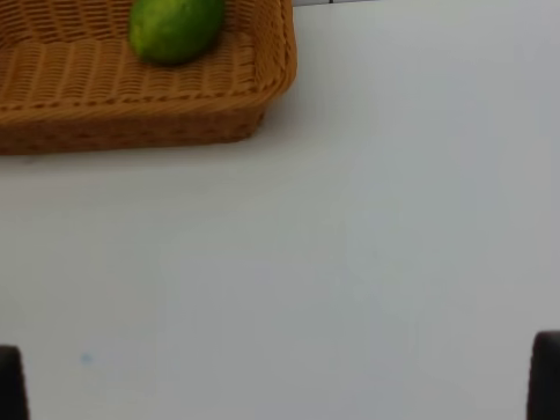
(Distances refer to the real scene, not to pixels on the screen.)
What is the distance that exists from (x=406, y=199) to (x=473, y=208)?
46mm

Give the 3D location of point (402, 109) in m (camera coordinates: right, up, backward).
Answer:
(0.100, 0.082, -0.574)

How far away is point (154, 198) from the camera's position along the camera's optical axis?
1.686ft

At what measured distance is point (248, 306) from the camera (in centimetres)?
44.2

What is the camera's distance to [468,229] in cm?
48.1

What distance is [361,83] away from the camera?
601mm

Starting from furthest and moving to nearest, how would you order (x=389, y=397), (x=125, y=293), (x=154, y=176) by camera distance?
(x=154, y=176) → (x=125, y=293) → (x=389, y=397)

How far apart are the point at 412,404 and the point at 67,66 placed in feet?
1.40

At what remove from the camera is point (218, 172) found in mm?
530

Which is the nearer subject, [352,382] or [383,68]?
[352,382]

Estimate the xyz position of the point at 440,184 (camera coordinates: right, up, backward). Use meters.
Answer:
(0.116, 0.019, -0.512)

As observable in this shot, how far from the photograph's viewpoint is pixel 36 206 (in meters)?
0.51

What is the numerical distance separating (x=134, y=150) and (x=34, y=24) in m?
0.20

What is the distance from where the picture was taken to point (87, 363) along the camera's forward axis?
0.42m

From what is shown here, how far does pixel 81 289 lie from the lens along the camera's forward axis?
45.8cm

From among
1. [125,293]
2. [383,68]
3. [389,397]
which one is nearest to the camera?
[389,397]

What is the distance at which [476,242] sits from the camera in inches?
18.60

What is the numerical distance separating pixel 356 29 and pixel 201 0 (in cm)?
16.0

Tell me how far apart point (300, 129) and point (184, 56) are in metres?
0.12

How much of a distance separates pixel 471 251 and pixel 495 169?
0.08 metres

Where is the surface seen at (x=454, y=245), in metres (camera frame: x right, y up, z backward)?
(0.116, -0.024, -0.471)

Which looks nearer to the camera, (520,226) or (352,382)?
(352,382)

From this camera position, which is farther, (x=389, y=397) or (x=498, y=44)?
(x=498, y=44)
